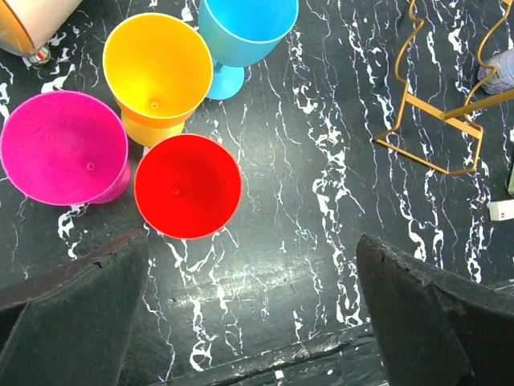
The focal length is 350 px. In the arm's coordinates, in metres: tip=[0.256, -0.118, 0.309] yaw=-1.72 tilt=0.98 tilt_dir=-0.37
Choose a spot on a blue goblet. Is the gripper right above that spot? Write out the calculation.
Blue goblet: at (245, 26)
Going straight down, the gripper lands at: (201, 229)
Error right in the picture ~ 0.051 m
Error up in the picture ~ 0.209 m
Picture right, in the arm's axes = (cos(yaw), sin(yaw)) = (cos(-1.72), sin(-1.72)) = (-0.149, -0.989)
Picture up, in the arm's axes = (-sin(yaw), cos(yaw)) = (0.989, -0.149)
Move = error right * picture right + error up * picture up = 0.051 * (-0.149, -0.989) + 0.209 * (0.989, -0.149) = (0.199, -0.082) m
Goal = tip + move = (0.256, -0.118) + (0.199, -0.082) = (0.455, -0.200) m
Length of the move = sqrt(0.199**2 + (-0.082)**2) = 0.215 m
Lined up (within 0.02 m)? 0.215 >= 0.02, so no
